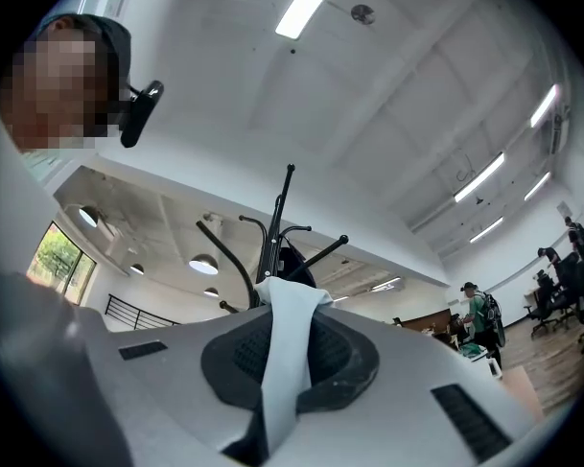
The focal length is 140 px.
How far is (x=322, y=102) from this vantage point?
5.264 feet

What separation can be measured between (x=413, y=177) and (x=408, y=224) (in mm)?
1439

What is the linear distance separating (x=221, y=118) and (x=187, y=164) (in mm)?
1280

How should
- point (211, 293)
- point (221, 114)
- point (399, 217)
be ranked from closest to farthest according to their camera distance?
point (221, 114) → point (399, 217) → point (211, 293)

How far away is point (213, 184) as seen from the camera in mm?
1068

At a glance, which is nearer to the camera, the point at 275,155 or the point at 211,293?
the point at 275,155

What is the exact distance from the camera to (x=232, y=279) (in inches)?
228.18

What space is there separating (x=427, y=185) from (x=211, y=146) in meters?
3.87

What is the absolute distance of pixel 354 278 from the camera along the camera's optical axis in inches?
207.21

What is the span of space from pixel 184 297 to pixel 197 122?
582.2cm

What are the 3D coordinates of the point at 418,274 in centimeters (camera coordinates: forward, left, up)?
(217.7, -240.0, -79.8)

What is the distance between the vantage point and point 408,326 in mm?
4013

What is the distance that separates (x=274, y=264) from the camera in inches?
13.80

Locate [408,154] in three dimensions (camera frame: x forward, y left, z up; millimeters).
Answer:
(1985, -2110, 1419)

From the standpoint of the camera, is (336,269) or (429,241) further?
(336,269)

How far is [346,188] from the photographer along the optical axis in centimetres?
228.4

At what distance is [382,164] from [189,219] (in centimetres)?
455.3

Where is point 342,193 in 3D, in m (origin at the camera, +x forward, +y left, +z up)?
(2.104, -0.778, 0.618)

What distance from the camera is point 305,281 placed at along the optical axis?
15.40 inches

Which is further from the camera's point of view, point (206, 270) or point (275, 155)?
point (206, 270)

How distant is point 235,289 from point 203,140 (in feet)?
18.83

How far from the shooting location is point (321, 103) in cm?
161.6

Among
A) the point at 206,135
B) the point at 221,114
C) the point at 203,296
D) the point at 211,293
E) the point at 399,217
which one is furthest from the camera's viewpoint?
the point at 203,296
